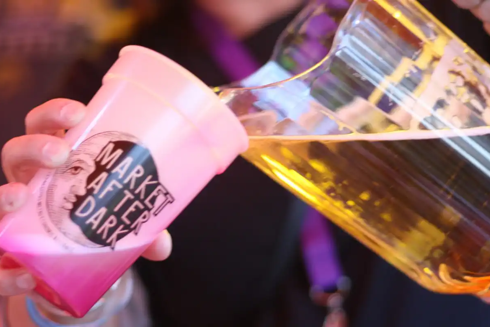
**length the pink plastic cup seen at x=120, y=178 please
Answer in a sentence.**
My estimate is 12cm.

